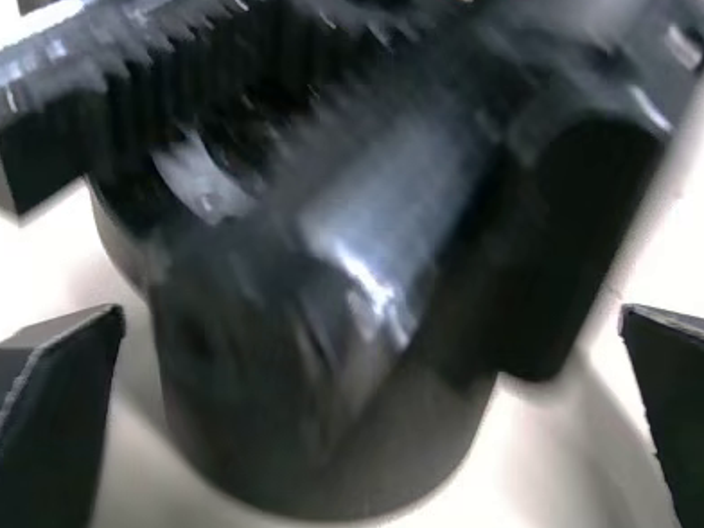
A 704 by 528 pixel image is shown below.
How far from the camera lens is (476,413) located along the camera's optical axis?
95mm

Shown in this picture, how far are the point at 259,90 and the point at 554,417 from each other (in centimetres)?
6.7

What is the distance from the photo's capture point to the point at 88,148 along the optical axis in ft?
0.231

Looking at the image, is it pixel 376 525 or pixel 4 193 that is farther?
pixel 376 525

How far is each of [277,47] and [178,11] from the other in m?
0.014

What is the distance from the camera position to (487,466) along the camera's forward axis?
0.343 ft

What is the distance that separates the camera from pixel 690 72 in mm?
68

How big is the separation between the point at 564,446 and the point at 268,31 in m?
0.073

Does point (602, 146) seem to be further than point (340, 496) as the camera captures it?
No

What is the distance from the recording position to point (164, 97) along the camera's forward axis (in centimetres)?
7.5

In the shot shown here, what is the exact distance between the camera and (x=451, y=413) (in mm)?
88

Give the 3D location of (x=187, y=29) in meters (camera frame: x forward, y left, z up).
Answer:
(0.074, 0.017, 0.025)

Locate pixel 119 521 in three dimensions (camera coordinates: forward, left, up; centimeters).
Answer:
(9.3, 3.1, -3.5)

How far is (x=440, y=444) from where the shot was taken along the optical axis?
9.1cm

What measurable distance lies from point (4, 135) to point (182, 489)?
0.185 feet

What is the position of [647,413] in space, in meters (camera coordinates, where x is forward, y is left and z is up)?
(0.092, -0.038, -0.019)

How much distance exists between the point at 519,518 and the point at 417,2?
6.9 cm

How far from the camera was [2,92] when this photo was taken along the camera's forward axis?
6.3 cm

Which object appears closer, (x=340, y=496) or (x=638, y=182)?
(x=638, y=182)

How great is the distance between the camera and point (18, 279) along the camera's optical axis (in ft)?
0.404
